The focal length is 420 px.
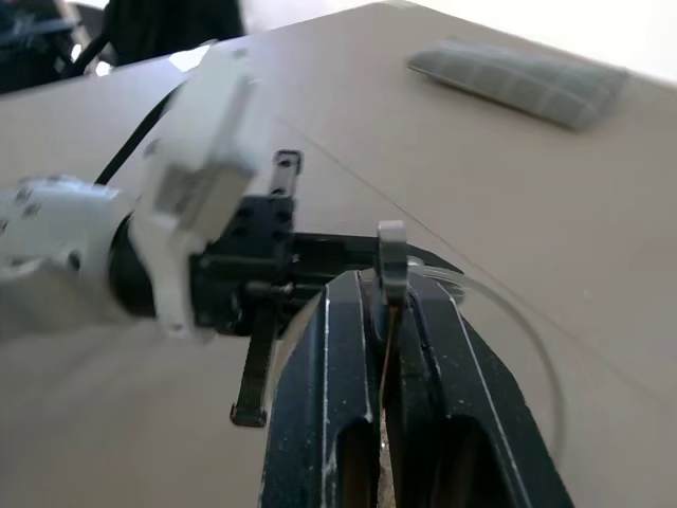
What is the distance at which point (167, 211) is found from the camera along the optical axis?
0.136m

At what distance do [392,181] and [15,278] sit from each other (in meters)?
0.277

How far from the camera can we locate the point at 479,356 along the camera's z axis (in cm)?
6.6

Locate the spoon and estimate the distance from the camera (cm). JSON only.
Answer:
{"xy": [390, 260], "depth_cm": 6.8}

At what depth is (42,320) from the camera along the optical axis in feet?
0.550

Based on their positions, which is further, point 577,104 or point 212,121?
point 577,104

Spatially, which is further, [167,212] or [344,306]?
[167,212]

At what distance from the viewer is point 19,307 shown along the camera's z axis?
160mm

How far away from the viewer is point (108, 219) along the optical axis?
0.162 m

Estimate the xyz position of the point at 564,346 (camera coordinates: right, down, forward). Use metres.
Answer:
(0.133, 0.054, 0.239)

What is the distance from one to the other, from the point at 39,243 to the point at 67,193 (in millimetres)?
23

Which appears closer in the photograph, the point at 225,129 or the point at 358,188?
the point at 225,129

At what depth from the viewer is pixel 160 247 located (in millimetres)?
144

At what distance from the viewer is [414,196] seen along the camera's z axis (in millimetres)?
344

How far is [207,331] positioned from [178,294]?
0.028 metres

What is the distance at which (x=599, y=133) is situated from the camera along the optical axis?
0.405m

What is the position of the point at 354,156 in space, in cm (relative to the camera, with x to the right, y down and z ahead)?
(2.0, -9.2, 39.4)

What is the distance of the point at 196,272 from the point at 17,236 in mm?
73
